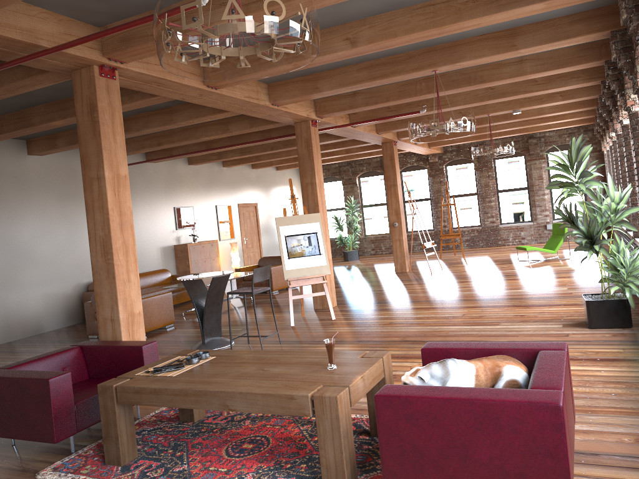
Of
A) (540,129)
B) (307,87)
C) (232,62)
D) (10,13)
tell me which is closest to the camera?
(232,62)

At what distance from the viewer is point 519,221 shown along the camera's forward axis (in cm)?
1653

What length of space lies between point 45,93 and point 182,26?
5334mm

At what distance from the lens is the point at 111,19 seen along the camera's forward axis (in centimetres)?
477

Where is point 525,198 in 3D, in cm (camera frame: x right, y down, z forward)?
(613, -46, 1643)

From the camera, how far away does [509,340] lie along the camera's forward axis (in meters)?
5.79

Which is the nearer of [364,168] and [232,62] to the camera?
[232,62]

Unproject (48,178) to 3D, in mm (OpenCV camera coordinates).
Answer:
(-4925, -652, 10041)

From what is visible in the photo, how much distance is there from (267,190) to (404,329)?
10.7 m

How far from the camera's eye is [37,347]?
828cm

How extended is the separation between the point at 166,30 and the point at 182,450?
277 cm

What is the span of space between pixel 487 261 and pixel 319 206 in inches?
243

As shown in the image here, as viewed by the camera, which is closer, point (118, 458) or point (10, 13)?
point (118, 458)

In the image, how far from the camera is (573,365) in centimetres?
476

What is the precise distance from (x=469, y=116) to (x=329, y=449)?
14.9 feet

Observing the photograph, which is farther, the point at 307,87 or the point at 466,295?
the point at 466,295

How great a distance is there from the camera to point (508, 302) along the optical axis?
789cm

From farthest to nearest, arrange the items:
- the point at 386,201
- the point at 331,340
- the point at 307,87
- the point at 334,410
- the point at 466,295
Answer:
the point at 386,201 > the point at 466,295 > the point at 307,87 > the point at 331,340 > the point at 334,410

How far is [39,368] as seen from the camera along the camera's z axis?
4.46 meters

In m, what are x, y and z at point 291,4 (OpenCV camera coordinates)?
(-0.12, -0.93, 2.44)

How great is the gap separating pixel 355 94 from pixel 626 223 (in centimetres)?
441

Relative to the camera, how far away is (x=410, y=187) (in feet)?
58.9

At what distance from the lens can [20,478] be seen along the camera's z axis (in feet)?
11.9
